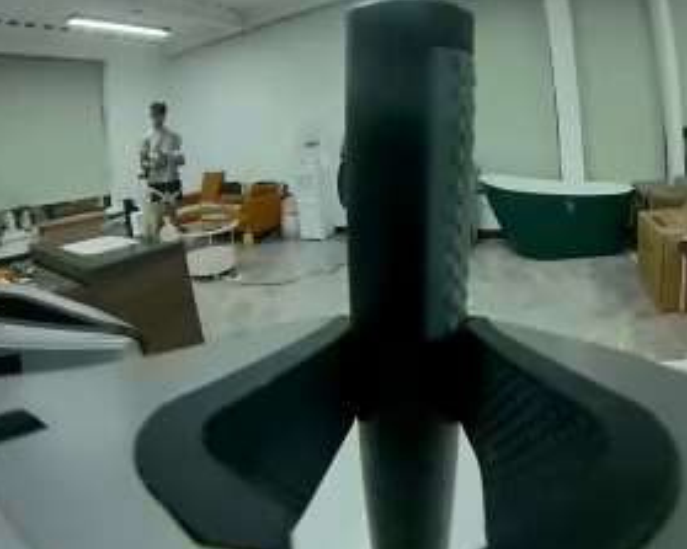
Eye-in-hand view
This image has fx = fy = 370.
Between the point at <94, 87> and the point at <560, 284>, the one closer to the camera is the point at <560, 284>.
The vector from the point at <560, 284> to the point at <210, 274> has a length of 2.9 m.
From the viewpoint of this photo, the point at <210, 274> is 3.5 m away.
